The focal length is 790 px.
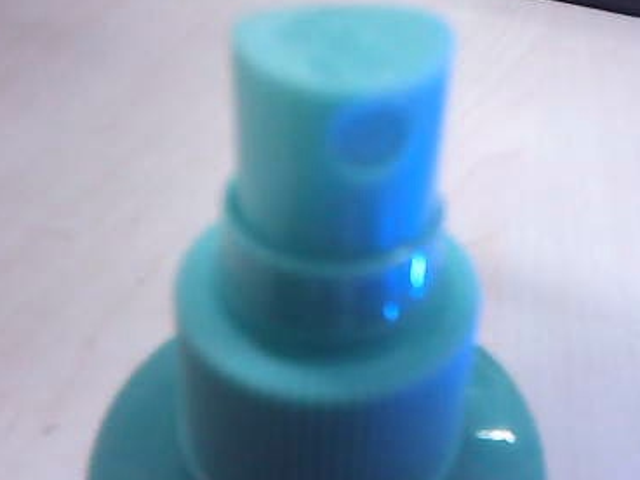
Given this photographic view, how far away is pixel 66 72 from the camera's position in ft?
0.878

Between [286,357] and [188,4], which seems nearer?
[286,357]

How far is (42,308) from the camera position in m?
0.187

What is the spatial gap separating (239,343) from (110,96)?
0.669 feet

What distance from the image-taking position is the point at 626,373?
0.591 ft

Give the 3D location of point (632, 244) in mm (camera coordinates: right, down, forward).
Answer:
(88, 1, 216)

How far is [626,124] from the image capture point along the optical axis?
26.6 cm

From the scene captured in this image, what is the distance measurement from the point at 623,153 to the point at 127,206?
15.6cm

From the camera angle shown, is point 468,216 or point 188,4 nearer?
point 468,216

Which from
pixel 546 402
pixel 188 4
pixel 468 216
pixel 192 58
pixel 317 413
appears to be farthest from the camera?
pixel 188 4

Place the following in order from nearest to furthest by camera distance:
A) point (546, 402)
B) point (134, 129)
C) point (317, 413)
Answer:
1. point (317, 413)
2. point (546, 402)
3. point (134, 129)

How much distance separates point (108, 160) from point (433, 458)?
176 millimetres

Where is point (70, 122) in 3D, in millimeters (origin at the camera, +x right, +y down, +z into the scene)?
(-74, -35, 245)

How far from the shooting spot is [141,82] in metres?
0.266

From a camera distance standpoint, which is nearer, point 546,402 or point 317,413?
point 317,413

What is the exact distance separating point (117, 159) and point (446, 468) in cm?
17.5

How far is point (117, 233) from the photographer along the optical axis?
208 mm

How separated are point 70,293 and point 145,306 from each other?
0.70 inches

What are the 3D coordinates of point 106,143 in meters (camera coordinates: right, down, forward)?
(-0.062, -0.028, 0.238)

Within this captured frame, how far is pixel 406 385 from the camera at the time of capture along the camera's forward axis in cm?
6.9

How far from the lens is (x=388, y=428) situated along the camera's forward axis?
7.0 cm

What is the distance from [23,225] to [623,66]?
0.224 metres

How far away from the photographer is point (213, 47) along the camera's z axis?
0.944 ft
